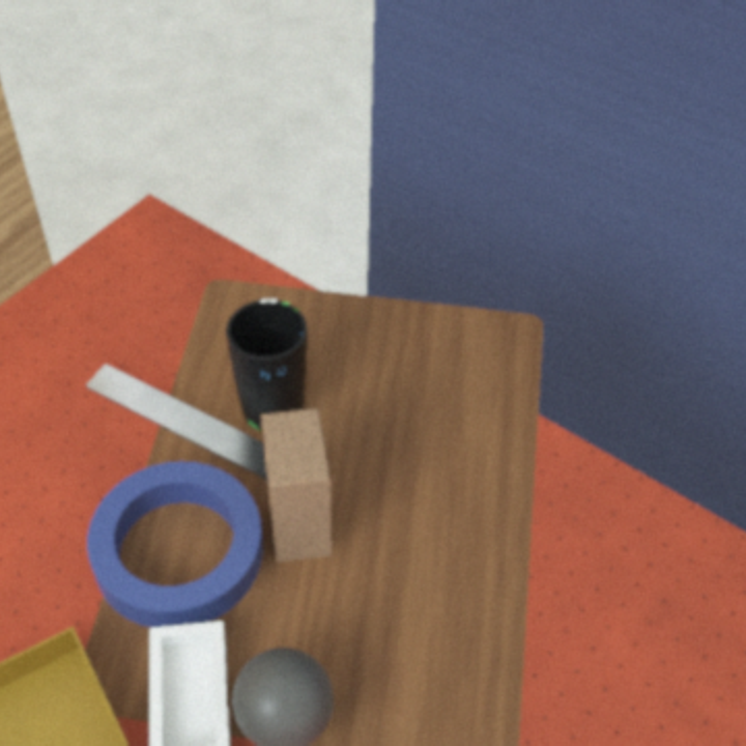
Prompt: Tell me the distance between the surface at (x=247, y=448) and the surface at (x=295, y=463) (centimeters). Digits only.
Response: 11.7

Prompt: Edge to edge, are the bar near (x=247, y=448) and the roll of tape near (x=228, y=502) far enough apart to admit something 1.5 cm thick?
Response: Yep

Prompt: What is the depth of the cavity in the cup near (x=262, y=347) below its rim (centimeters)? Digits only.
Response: 8.1

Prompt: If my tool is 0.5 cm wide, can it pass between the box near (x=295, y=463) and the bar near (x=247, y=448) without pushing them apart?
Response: Yep

